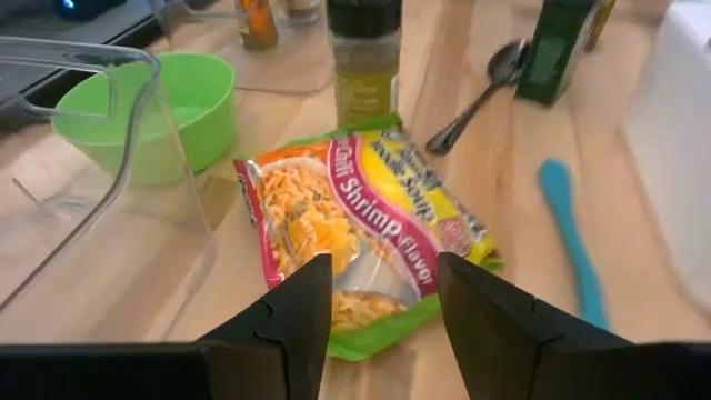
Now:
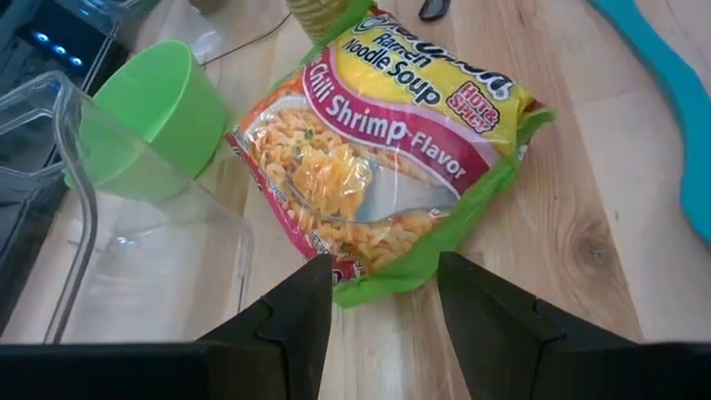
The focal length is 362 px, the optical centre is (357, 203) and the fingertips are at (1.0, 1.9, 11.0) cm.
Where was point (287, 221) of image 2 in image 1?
[268, 259]
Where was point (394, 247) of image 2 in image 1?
[355, 318]
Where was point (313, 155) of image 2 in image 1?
[314, 214]
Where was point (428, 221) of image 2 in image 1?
[389, 308]
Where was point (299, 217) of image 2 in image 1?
[281, 260]
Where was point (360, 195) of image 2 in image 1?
[343, 264]
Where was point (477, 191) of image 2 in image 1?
[433, 300]
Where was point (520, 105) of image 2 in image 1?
[486, 250]
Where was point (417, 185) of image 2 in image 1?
[392, 276]
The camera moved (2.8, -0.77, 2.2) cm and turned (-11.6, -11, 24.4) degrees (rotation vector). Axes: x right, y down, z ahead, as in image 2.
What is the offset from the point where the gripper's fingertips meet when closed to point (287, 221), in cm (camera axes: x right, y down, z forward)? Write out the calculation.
Same point in image 1: (268, 259)
Lens distortion: small
With the camera's turn undone = (268, 259) rotated by (11.6, 11, -24.4) degrees = (353, 203)
Shift in x = 353 − 287 = 66 px
Pixels from centre = 353 − 357 = -4 px
Depth = (focal length × move right − pixels from centre × move ahead) / shift = (362 × 2.8 − (-4) × 2.2) / 66 = (1013.6 − (-8.8)) / 66 = 1022.4 / 66 = 15.5 cm
Right of the camera = (x − centre x) × depth / focal length = (287 − 357) × 15.5 / 362 = -3.0 cm
Down from the camera = (y − centre y) × depth / focal length = (221 − 203) × 15.5 / 362 = 0.8 cm
From the fingertips = (right, down, depth) − fingertips = (-3.0, 0.8, 15.5) − (1.0, 1.9, 11.0) = (-4.0, -1.1, 4.5) cm
Is that point where the fingertips would close? no
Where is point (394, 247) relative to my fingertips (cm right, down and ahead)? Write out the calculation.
Same point in image 1: (355, 318)
Lens distortion: small
With the camera's turn undone = (355, 318) rotated by (11.6, 11, -24.4) degrees = (454, 221)
Shift in x = 454 − 394 = 60 px
Pixels from centre = 454 − 357 = 97 px
Depth = (focal length × move right − pixels from centre × move ahead) / shift = (362 × 2.8 − 97 × 2.2) / 60 = (1013.6 − 213.4) / 60 = 800.2 / 60 = 13.3 cm
Right of the camera = (x − centre x) × depth / focal length = (394 − 357) × 13.3 / 362 = 1.4 cm
Down from the camera = (y − centre y) × depth / focal length = (247 − 203) × 13.3 / 362 = 1.6 cm
From the fingertips = (right, down, depth) − fingertips = (1.4, 1.6, 13.3) − (1.0, 1.9, 11.0) = (0.4, -0.3, 2.3) cm
Is that point where the fingertips would close? no
